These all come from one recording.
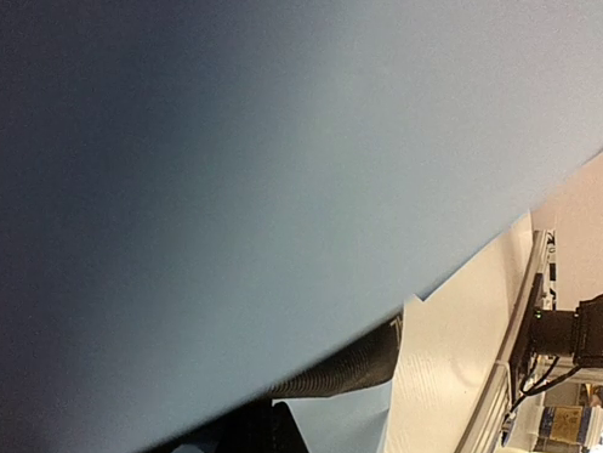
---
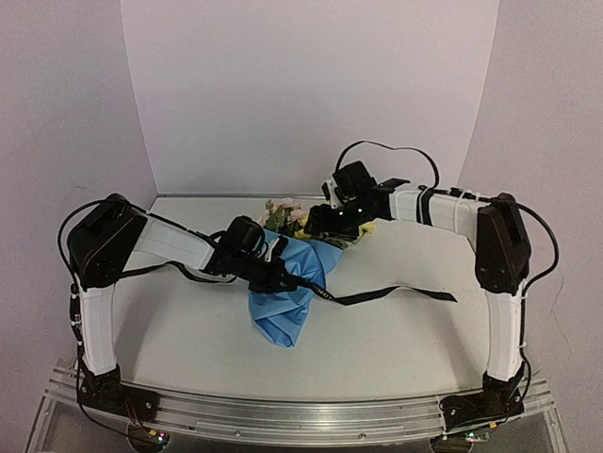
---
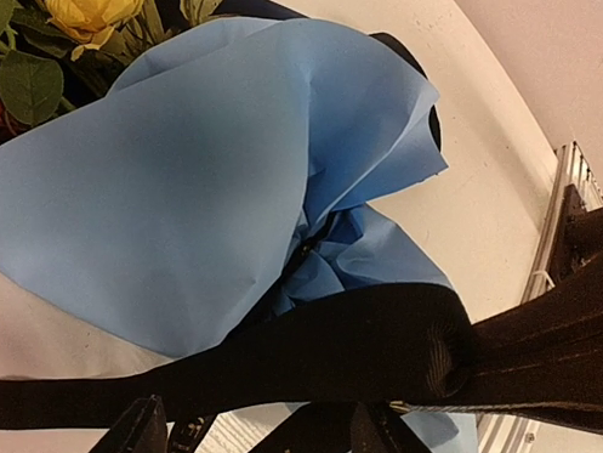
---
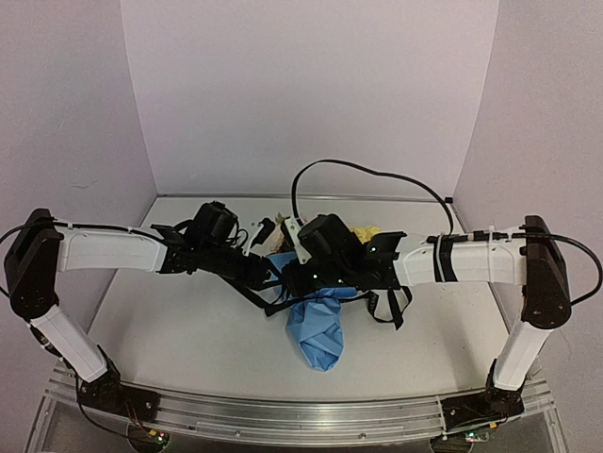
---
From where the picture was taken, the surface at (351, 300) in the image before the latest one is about 0.088 m away.
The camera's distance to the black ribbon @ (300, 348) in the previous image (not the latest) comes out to 0.093 m.
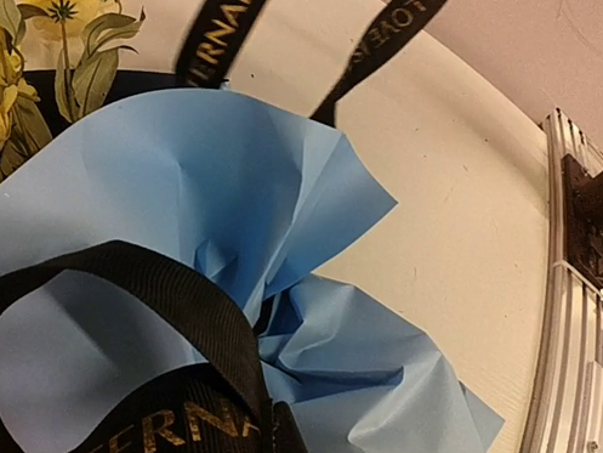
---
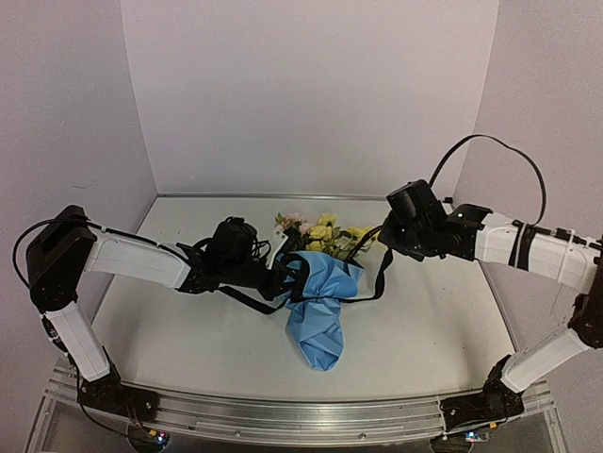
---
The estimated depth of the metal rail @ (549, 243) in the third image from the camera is 0.451 m.
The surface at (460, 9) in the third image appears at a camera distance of 0.522 m.
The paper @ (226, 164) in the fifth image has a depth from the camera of 0.138 m.
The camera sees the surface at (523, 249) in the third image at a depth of 0.427 m.
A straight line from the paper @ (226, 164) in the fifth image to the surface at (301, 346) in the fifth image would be 0.079 m long.
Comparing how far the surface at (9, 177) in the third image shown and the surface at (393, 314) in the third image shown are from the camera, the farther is the surface at (9, 177) in the third image shown.
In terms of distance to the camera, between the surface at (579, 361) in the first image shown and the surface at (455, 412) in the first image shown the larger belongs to the surface at (579, 361) in the first image shown.
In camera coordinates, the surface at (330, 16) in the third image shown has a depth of 0.347 m.
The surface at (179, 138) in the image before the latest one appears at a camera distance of 0.126 m.
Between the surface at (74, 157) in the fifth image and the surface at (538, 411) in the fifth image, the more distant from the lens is the surface at (538, 411) in the fifth image.
